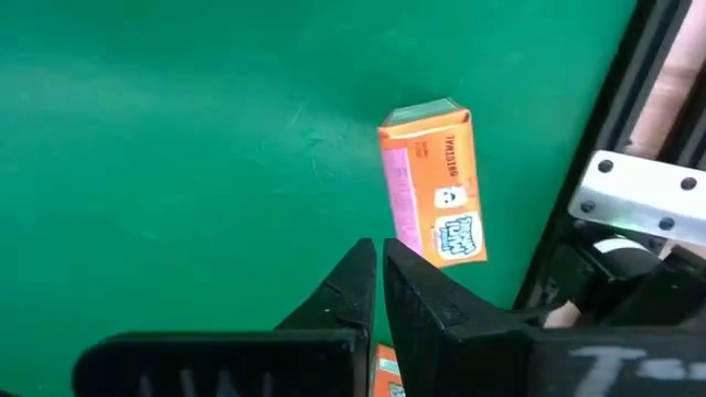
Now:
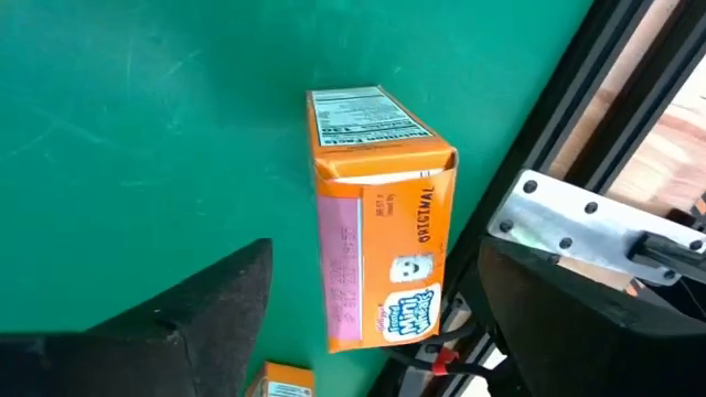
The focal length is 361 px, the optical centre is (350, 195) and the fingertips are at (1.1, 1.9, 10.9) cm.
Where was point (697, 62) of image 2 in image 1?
out of view
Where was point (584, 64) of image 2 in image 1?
[636, 52]
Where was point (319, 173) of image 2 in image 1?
[380, 136]
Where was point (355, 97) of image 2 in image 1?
[425, 105]
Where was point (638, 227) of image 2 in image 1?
out of view
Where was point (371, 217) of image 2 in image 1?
[414, 159]
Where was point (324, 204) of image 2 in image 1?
[385, 155]
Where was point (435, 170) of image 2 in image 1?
[455, 125]
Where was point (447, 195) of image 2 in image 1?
[465, 141]
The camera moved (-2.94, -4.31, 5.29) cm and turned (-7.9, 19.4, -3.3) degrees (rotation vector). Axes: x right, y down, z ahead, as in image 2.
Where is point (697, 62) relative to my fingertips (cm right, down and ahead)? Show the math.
Same point in image 1: out of view, so can't triangulate
Depth by eye ≈ 21.2 cm
Right of the camera ≈ 20.7 cm
Down from the camera ≈ -7.9 cm
From the fingertips = (right, down, depth) - fingertips = (20.7, -7.9, 21.2) - (1.1, 1.9, 10.9) = (19.6, -9.8, 10.3) cm
Between the fingers? no
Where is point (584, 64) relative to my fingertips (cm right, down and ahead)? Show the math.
Same point in image 1: (636, 52)
Lens distortion: small
With the camera's turn undone = (636, 52) rotated by (7.9, -19.4, 3.3) degrees = (491, 35)
Disparity in x = 491 - 584 = -93 px
Pixels from centre = 491 - 350 = 141 px
Depth = (focal length · move right - pixels from centre · move ahead) / disparity = (361 · (-2.94) - 141 · 5.29) / (-93) = (-1061.34 - 745.89) / (-93) = -1807.23 / (-93) = 19.4 cm
Right of the camera ≈ 12.7 cm
Down from the camera ≈ -7.2 cm
From the fingertips = (right, down, depth) - fingertips = (12.7, -7.2, 19.4) - (1.1, 1.9, 10.9) = (11.6, -9.1, 8.5) cm
Between the fingers? no
